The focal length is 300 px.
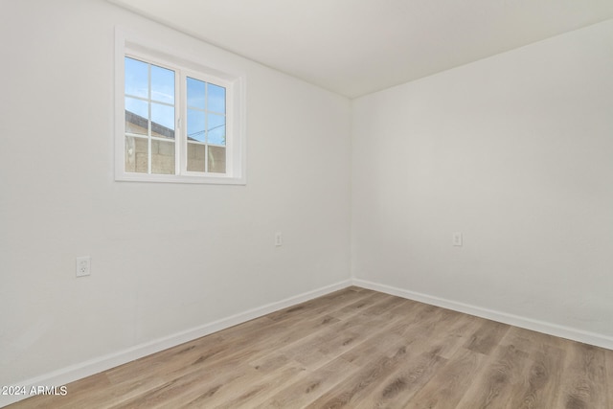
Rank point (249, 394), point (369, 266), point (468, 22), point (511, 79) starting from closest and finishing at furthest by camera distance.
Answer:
point (249, 394) → point (468, 22) → point (511, 79) → point (369, 266)

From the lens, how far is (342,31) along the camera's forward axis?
2.24 metres

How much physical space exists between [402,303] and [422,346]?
2.97 ft

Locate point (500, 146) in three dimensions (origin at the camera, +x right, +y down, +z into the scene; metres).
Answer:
(1.67, -0.50, 2.61)

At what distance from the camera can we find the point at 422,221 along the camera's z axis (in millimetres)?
3125

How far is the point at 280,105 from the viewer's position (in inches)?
116

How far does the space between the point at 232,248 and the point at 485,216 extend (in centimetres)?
224

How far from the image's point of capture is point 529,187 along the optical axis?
246 cm

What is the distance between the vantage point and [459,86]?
2852mm

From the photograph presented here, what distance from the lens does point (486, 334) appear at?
2.38 meters

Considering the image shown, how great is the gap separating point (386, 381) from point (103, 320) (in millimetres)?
1784

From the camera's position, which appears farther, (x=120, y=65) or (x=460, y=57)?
(x=460, y=57)

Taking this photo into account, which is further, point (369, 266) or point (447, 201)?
point (369, 266)

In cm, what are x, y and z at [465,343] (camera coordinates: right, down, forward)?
(117, 103, 224)

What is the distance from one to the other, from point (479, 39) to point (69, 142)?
2943 mm

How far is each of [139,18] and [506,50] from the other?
2.84 metres

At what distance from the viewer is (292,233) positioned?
308 centimetres

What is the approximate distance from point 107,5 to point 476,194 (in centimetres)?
315

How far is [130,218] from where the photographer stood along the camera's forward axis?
2027 millimetres

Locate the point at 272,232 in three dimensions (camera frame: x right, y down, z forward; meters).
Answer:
(-0.32, 0.26, 2.89)

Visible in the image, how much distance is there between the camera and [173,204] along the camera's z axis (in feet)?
7.32

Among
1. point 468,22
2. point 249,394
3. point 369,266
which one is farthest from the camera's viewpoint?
point 369,266

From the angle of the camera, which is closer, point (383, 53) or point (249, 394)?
point (249, 394)
